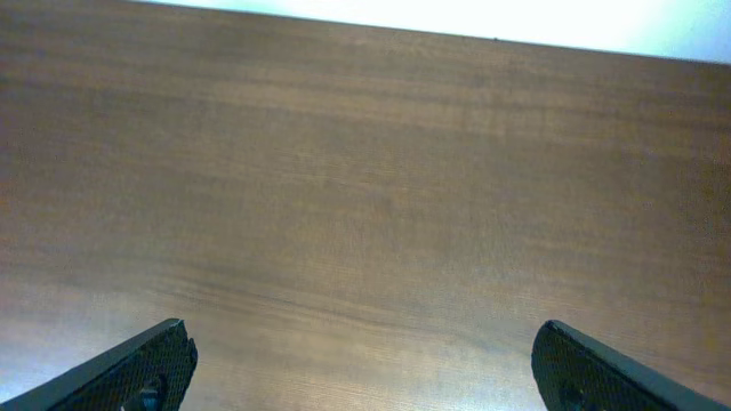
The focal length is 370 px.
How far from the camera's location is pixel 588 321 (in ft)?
1.453

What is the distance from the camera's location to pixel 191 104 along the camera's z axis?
522 mm

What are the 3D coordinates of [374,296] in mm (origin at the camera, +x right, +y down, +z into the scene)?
(15, 113, 455)

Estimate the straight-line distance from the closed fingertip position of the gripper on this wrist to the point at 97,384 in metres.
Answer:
0.055

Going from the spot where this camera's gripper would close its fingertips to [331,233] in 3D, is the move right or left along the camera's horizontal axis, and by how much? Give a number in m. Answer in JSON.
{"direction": "left", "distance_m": 0.039}

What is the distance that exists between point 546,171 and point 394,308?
268mm

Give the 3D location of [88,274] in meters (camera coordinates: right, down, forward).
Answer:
(-0.351, 0.090, 0.471)

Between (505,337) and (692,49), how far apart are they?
1.525 ft

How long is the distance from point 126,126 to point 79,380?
1.822 feet

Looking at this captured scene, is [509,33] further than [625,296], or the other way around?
[509,33]

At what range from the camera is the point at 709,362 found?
430 mm

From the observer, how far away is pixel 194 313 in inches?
17.96

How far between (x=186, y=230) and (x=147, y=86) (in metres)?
0.225

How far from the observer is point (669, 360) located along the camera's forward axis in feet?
1.415

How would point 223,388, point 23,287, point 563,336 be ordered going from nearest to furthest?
point 563,336 < point 223,388 < point 23,287

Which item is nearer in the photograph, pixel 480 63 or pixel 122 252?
pixel 122 252

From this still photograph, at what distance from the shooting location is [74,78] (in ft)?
1.764

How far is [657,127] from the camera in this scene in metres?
0.498

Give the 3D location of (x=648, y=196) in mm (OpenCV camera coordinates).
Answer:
(371, -9, 476)

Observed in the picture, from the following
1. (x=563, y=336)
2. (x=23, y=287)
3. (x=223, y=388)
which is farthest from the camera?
(x=23, y=287)

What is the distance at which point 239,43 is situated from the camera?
0.543 m

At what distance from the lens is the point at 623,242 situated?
1.521ft

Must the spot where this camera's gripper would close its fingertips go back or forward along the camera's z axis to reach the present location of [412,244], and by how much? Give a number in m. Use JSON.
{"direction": "forward", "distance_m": 0.374}

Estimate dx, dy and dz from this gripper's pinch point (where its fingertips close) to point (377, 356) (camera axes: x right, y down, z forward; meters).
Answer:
(0.018, 0.147, 0.345)

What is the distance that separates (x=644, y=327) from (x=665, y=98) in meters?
0.311

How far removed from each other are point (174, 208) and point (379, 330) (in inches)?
12.19

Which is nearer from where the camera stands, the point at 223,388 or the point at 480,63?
the point at 223,388
